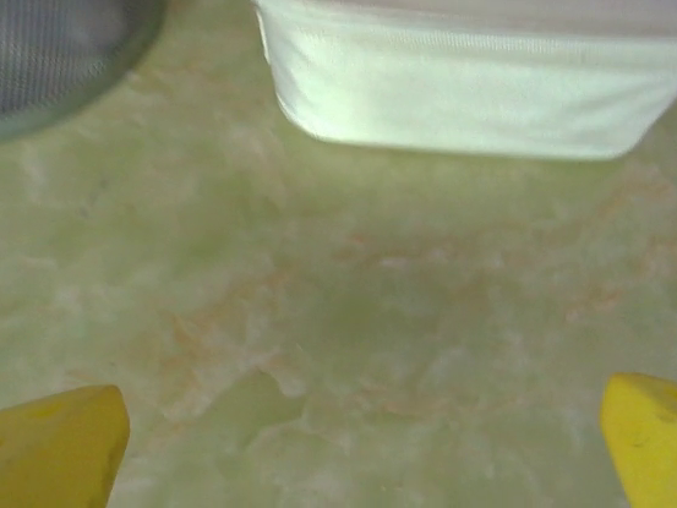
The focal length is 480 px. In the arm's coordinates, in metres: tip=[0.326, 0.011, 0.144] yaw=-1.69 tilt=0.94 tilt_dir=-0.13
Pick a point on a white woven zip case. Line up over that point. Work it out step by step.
White woven zip case: at (519, 38)
Where the gripper would land: (358, 445)
Error right in the image ~ 0.067 m
Error up in the image ~ 0.143 m
Image right, in the arm's axes = (cos(yaw), sin(yaw)) = (cos(-1.69), sin(-1.69)) = (-0.119, -0.993)
Image up, in the arm's axes = (-sin(yaw), cos(yaw)) = (0.993, -0.119)
Move = error right * image right + error up * image up = 0.067 * (-0.119, -0.993) + 0.143 * (0.993, -0.119) = (0.134, -0.084) m
Target = tip + move = (0.326, 0.011) + (0.134, -0.084) = (0.460, -0.073) m
Length of the move = sqrt(0.134**2 + (-0.084)**2) = 0.158 m
Lined up before the move (within 0.02 m)? 0.158 >= 0.02, so no
